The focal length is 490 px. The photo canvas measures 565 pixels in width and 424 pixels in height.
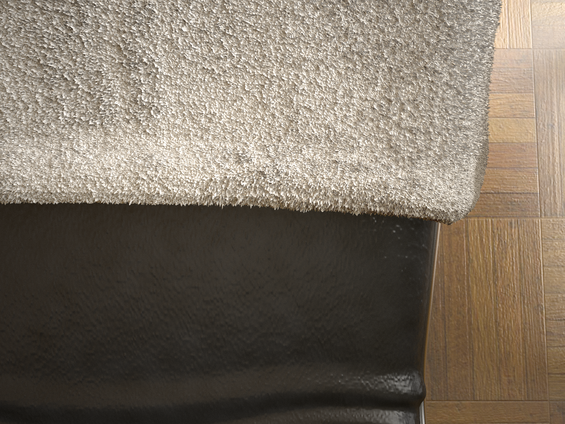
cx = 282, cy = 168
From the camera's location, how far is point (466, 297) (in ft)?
2.34

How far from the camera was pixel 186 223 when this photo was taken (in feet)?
1.14

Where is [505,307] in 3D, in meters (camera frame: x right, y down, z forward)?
(0.33, 0.20, 0.71)

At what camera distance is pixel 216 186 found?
31 centimetres

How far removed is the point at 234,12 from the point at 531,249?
63 cm

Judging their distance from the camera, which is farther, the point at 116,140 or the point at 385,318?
the point at 385,318

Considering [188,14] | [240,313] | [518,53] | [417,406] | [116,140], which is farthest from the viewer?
[518,53]

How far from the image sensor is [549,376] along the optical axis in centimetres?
70

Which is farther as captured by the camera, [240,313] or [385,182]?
[240,313]

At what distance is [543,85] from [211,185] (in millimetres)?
637

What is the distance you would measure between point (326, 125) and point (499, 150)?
526mm

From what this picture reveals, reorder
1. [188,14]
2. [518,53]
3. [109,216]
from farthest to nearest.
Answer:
[518,53] → [109,216] → [188,14]

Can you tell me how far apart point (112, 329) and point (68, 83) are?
189 mm

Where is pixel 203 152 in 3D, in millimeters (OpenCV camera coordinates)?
(-49, -10, 304)

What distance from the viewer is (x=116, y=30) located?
0.95 feet

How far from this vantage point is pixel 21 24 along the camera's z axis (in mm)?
288

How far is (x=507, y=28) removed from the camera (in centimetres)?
75

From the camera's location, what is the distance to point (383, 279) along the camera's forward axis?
359 millimetres

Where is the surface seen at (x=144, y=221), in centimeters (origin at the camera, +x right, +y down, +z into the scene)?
(-10, 4, 35)

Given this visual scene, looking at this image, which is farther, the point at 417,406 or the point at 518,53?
the point at 518,53

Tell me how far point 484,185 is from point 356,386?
449 mm

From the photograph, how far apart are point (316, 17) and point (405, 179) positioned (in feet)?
0.38

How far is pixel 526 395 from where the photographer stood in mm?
703
